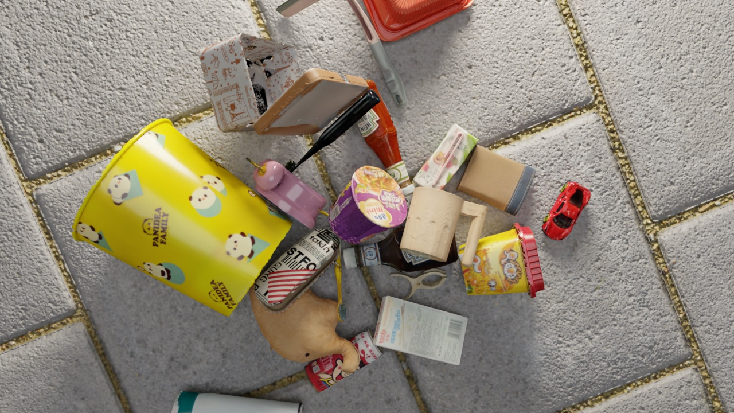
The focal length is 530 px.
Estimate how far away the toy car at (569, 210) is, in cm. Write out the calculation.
Edges: (581, 185), (549, 238)
True size ≈ 10.8 cm
Size in pixels = √((581 − 549)² + (238 − 185)²) = 62 px
Depth = focal length × true size ÷ size in pixels = 530 × 10.8 ÷ 62 = 92.3 cm
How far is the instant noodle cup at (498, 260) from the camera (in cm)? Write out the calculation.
Edges: (461, 266), (540, 266)
True size ≈ 13.4 cm
Size in pixels = 540 − 461 = 79 px
Depth = focal length × true size ÷ size in pixels = 530 × 13.4 ÷ 79 = 89.9 cm
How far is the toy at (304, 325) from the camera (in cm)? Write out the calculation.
Edges: (251, 288), (358, 368)
True size ≈ 22.8 cm
Size in pixels = √((358 − 251)² + (368 − 288)²) = 134 px
Depth = focal length × true size ÷ size in pixels = 530 × 22.8 ÷ 134 = 90.2 cm
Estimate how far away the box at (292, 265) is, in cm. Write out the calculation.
Edges: (260, 302), (335, 234)
True size ≈ 16.5 cm
Size in pixels = √((335 − 260)² + (302 − 234)²) = 101 px
Depth = focal length × true size ÷ size in pixels = 530 × 16.5 ÷ 101 = 86.6 cm
